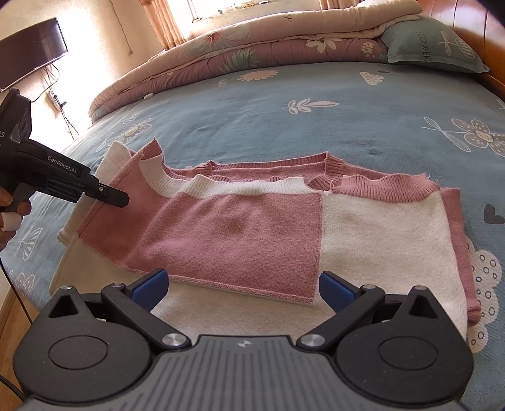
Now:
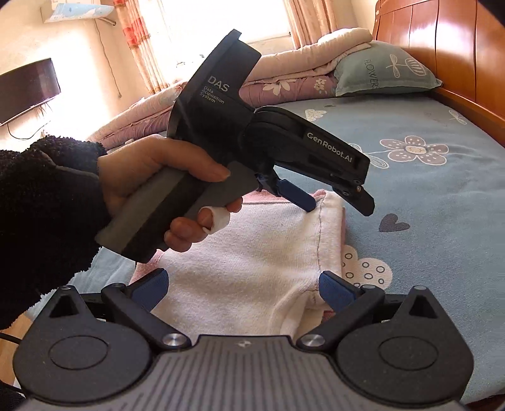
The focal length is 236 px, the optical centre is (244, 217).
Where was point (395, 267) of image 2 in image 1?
[502, 262]
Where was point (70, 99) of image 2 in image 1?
[78, 59]
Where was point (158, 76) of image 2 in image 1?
[173, 32]
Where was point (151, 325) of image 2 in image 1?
on the gripper
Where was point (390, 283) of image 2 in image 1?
[501, 278]
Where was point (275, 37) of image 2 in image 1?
out of view
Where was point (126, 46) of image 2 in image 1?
[138, 2]
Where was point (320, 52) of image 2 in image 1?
[369, 15]
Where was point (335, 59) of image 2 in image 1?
[382, 24]
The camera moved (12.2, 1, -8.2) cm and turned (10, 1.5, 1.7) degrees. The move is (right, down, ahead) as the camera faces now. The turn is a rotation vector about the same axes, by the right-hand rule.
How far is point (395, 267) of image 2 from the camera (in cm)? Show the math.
In image 1: (502, 262)
Lens distortion: too large to triangulate
Depth ≈ 21.2 cm
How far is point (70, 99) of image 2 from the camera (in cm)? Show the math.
In image 1: (78, 59)
Lens distortion: too large to triangulate
Depth ≈ 160.5 cm
